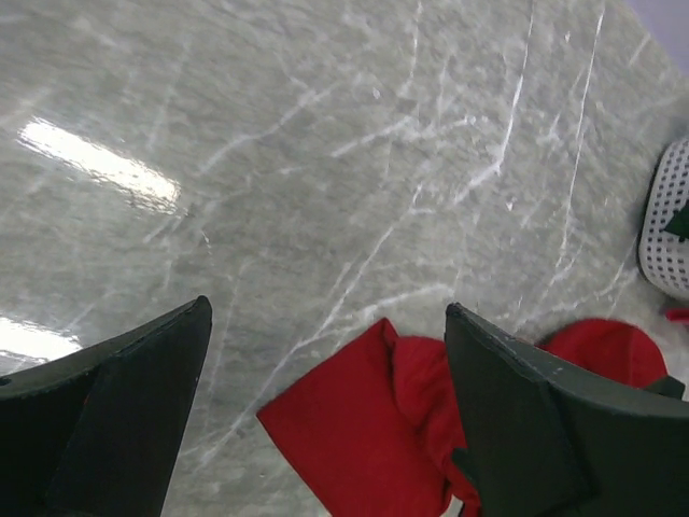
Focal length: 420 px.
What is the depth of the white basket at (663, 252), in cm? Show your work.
Real size ≈ 16.7 cm
Edges: (663, 155), (663, 291)
Apparent size = 291 - 155 = 136 px
Distance from the camera = focal length · real size / apparent size = 420 · 16.7 / 136 = 51.6 cm
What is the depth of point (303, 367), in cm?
32.8
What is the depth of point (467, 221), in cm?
39.3
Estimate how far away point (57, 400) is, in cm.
7.1
